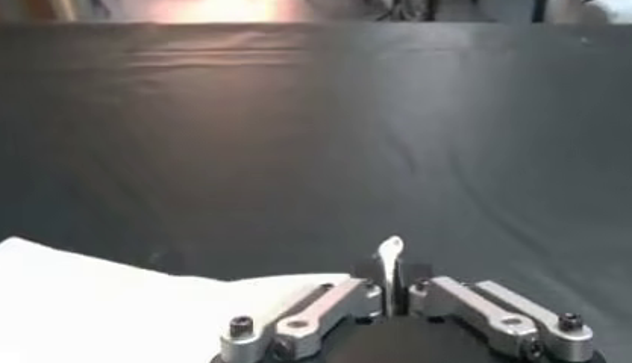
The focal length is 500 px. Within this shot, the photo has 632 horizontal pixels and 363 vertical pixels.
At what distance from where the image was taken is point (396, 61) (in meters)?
0.413

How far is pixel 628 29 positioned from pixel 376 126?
0.313m

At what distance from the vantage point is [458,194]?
271mm

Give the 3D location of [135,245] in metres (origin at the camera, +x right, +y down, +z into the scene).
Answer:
(-0.087, 0.031, 0.254)

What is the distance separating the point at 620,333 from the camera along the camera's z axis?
195mm

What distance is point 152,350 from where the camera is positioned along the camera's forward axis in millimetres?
203

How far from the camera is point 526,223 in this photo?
249mm

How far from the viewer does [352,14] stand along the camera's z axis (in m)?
3.042

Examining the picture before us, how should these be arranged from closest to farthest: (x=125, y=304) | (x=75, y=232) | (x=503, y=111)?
(x=125, y=304), (x=75, y=232), (x=503, y=111)

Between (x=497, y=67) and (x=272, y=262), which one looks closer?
(x=272, y=262)

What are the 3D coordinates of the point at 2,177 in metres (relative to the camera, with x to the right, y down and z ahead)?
(-0.181, -0.003, 0.307)

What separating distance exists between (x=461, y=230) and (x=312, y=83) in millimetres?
186

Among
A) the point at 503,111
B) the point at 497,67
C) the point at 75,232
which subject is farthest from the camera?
the point at 497,67

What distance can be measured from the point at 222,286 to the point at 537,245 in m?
0.150

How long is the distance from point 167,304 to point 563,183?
0.216 metres

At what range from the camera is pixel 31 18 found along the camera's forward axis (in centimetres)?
112.8

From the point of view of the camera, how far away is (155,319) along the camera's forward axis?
0.707ft

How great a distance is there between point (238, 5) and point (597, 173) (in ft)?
10.754

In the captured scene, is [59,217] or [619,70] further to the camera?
[619,70]

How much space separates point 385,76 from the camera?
390 mm

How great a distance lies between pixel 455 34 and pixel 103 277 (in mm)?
366

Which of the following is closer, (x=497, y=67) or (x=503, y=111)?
(x=503, y=111)

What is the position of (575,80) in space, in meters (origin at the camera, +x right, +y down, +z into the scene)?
(0.206, -0.080, 0.372)
